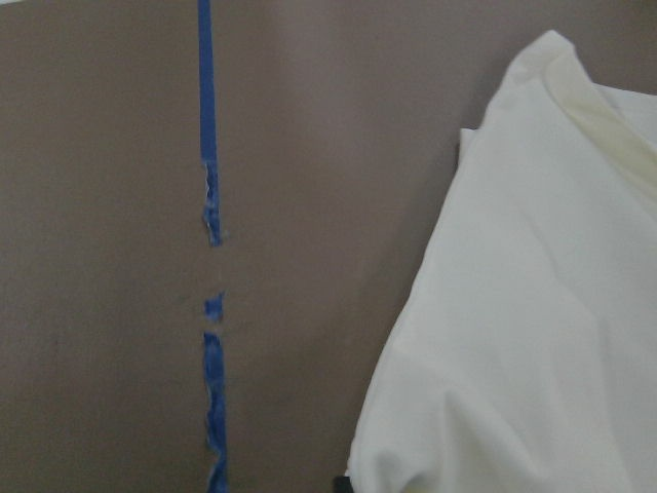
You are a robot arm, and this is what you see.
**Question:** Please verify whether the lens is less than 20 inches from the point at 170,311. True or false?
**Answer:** True.

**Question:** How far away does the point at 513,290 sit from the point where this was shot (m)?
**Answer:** 0.237 meters.

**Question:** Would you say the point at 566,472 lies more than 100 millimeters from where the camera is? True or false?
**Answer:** True.

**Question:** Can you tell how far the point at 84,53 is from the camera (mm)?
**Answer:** 354 millimeters.

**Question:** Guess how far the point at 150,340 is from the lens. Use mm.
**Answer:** 241 millimeters.

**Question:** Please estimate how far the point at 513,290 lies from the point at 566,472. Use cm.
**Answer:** 8.3 centimeters.

